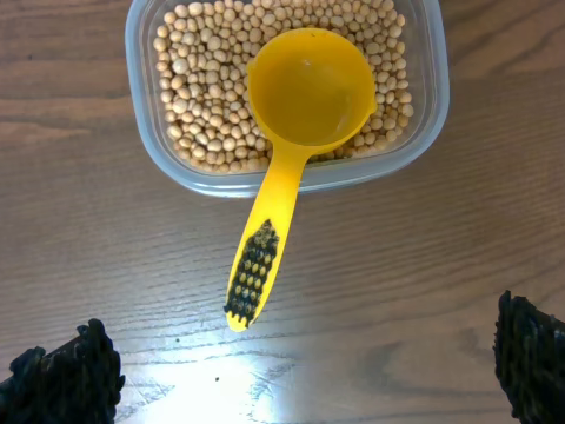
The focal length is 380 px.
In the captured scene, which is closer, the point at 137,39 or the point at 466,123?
the point at 137,39

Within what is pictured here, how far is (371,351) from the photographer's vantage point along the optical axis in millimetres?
276

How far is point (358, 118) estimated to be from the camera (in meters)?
0.197

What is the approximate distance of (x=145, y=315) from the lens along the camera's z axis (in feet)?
0.869

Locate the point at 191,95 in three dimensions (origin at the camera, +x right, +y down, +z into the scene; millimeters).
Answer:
(-48, -62, 204)

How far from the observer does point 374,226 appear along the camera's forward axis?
0.272 m

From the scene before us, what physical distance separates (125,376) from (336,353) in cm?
14.8

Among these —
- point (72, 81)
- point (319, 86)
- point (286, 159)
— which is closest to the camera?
point (286, 159)

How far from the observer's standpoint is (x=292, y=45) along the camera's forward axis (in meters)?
0.199

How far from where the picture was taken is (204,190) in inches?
7.63

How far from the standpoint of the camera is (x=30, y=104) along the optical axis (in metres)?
0.252

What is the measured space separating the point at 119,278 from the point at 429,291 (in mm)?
219

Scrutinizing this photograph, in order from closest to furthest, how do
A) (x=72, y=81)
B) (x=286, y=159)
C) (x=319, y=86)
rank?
(x=286, y=159)
(x=319, y=86)
(x=72, y=81)

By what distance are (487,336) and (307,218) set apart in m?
0.163

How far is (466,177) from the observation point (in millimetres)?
274

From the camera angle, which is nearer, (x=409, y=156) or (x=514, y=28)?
(x=409, y=156)

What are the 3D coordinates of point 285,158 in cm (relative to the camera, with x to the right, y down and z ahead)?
(0.2, -2.6, 18.6)

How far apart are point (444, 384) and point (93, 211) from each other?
28.1 cm

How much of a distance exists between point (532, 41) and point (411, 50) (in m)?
0.135

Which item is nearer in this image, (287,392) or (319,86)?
(319,86)

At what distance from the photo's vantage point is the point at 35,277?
0.850 feet

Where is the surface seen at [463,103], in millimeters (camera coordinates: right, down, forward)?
(131, -79, 271)

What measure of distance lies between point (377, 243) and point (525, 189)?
0.120 meters
